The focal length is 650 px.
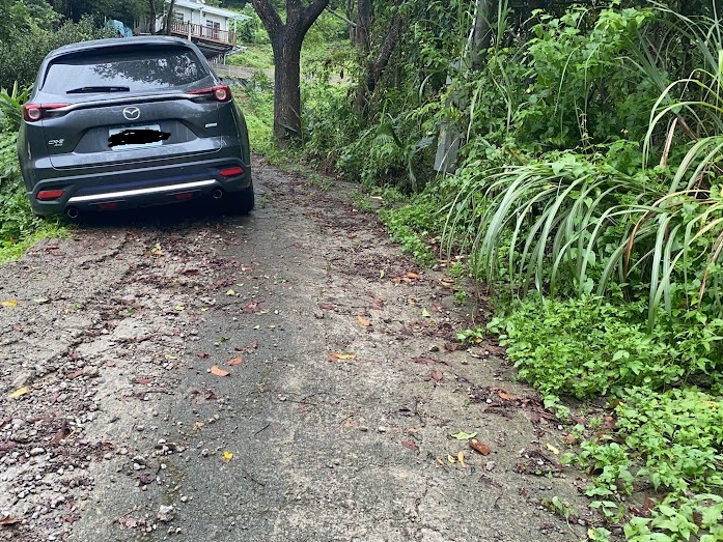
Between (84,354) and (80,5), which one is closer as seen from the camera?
(84,354)

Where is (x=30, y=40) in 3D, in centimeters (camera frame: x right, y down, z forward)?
(-729, -507, 1403)

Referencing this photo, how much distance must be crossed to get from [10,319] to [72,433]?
1.43 metres

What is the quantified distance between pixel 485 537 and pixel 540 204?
2.35 meters

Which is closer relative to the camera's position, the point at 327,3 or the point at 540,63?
the point at 540,63

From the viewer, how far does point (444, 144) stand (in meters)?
6.29

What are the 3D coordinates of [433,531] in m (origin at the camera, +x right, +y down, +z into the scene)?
(0.23, 0.84, 2.12)

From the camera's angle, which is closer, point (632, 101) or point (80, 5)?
point (632, 101)

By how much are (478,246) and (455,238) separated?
1091mm

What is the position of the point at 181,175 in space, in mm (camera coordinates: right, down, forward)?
(-1409, -744, 5028)

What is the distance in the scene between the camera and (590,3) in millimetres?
5845

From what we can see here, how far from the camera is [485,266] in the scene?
384 centimetres

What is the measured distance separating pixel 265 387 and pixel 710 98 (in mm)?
3402

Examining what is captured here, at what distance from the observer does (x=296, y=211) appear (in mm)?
6537

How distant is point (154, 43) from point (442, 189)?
265 cm

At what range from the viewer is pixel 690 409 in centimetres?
267

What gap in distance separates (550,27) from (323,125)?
5.74 meters

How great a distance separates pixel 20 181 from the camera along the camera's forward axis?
20.9 ft

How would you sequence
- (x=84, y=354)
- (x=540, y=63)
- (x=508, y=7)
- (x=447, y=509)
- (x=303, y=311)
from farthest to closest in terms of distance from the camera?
(x=508, y=7)
(x=540, y=63)
(x=303, y=311)
(x=84, y=354)
(x=447, y=509)

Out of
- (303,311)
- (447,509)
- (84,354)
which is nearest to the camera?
(447,509)

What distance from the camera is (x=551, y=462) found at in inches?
99.4

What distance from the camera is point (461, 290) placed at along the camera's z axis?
13.8ft

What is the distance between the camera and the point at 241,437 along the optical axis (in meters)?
2.57
